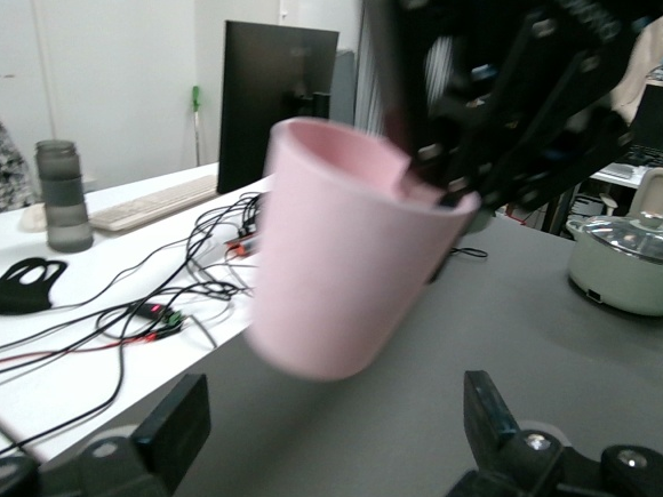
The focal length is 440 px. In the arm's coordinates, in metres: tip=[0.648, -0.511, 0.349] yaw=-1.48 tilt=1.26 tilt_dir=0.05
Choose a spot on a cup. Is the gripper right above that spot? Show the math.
Cup: pixel (341, 263)
Spot straight below the gripper: below the picture
Error right in the picture ~ -0.004 m
Error up in the picture ~ 0.022 m
Picture right, in the arm's axes = (cos(yaw), sin(yaw)) = (cos(-1.48), sin(-1.48)) = (0.091, -0.996)
Picture up, in the arm's axes = (-sin(yaw), cos(yaw)) = (0.996, 0.091)
Move = error right * picture right + error up * picture up = -0.004 * (0.091, -0.996) + 0.022 * (0.996, 0.091) = (0.022, 0.006) m
New position = tip + move = (0.648, -0.511) + (0.022, 0.006) = (0.670, -0.505) m
Distance to move = sqrt(0.022**2 + 0.006**2) = 0.023 m
Lined up (within 0.02 m)? 0.023 >= 0.02, so no
